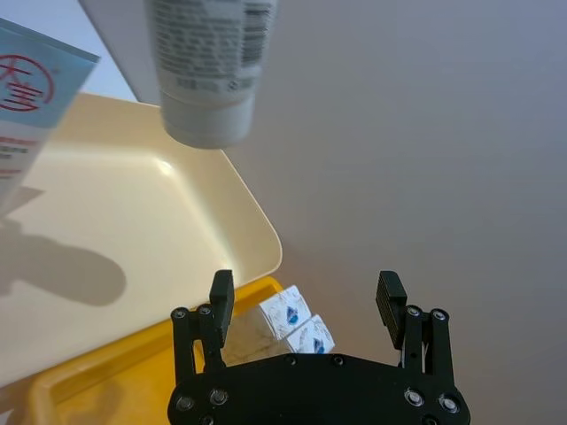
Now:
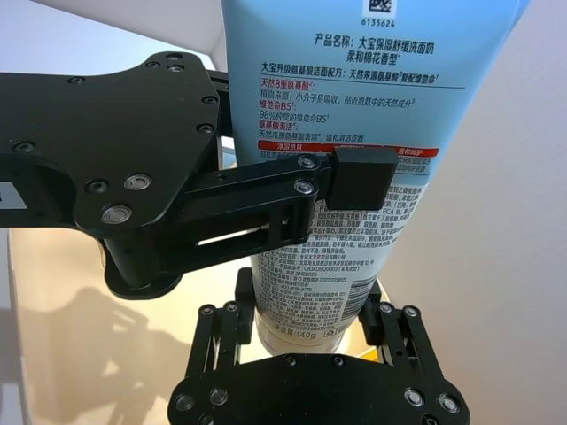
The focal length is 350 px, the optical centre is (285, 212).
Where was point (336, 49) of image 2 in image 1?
out of view
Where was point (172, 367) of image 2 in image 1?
[37, 314]
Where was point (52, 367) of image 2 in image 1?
out of view
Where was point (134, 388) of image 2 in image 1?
out of view
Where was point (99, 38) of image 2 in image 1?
out of view
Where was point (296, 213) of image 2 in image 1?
moved
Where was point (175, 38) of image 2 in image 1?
out of view
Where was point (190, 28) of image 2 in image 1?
out of view
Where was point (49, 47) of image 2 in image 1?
out of view
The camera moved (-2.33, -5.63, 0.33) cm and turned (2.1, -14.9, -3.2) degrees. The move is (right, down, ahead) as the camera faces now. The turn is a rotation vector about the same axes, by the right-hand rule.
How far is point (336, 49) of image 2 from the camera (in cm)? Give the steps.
Same point in image 1: out of view, so can't triangulate
Depth ~ 7.3 cm
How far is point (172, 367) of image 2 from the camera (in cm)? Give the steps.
Same point in image 1: (37, 314)
Lens distortion: small
With the camera's turn undone = (37, 314) rotated by (-2.1, 14.9, 3.2) degrees = (148, 304)
Shift in y = 304 - 367 = -63 px
Pixels from centre = 304 - 212 = 92 px
Depth = (focal length * move down - pixels from centre * move ahead) / shift = (350 * (-5.63) - 92 * 0.33) / (-63) = (-1970.5 - 30.36) / (-63) = -2000.86 / (-63) = 31.8 cm
